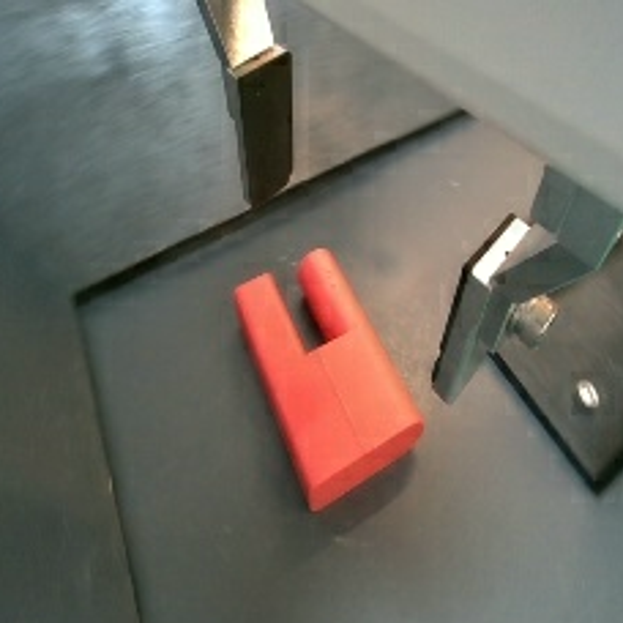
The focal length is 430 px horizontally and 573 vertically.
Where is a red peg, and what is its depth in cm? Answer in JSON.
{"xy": [342, 411], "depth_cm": 20.4}
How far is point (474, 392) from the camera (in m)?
0.236
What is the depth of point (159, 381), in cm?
24.1
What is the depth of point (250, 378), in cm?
24.1
